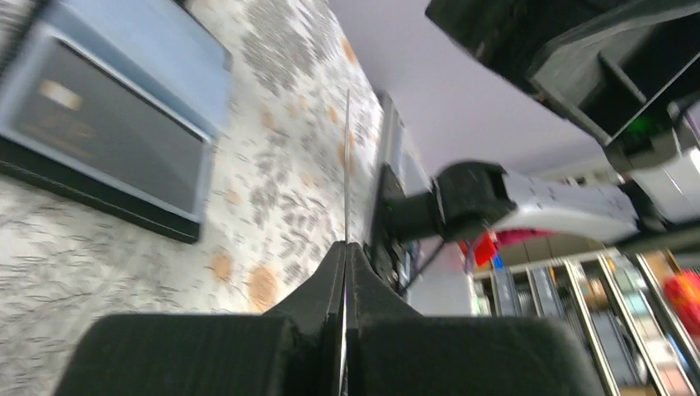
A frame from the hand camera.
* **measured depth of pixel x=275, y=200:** 11.0 inches
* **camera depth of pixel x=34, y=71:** 5.9 inches
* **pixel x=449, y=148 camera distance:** 29.4 inches
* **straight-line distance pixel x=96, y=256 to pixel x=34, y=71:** 3.2 inches
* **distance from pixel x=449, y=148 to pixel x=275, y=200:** 21.7 inches
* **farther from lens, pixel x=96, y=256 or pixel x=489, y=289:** pixel x=489, y=289
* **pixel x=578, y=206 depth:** 16.7 inches
